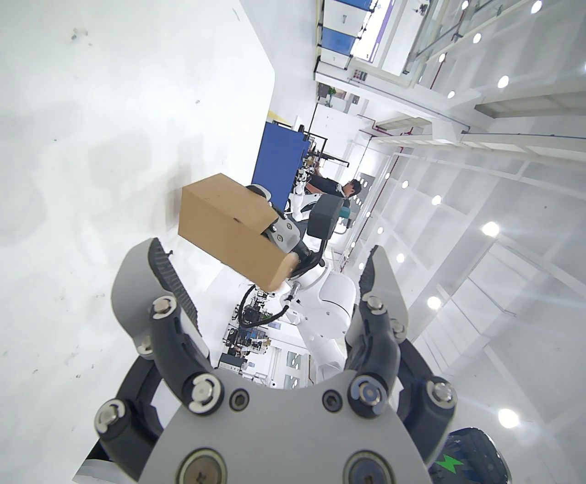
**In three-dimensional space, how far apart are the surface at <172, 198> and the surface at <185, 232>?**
0.051 metres.

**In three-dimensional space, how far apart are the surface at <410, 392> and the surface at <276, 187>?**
1.115 metres.

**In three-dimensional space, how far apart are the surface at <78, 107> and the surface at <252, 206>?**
0.212 metres.

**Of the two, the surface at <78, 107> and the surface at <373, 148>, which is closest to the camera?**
The surface at <78, 107>.

